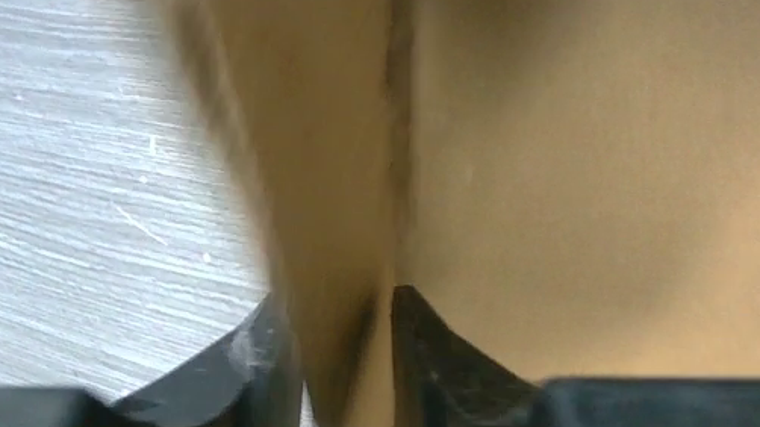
**Relative to my fingertips, how far to the side is the cardboard seen at (598, 174)? Roughly is fine.**
Right 90 millimetres

**Suppose you drive the end effector forward by 100 millimetres. Would you still come up short of the cardboard seen at (598, 174)?**
No

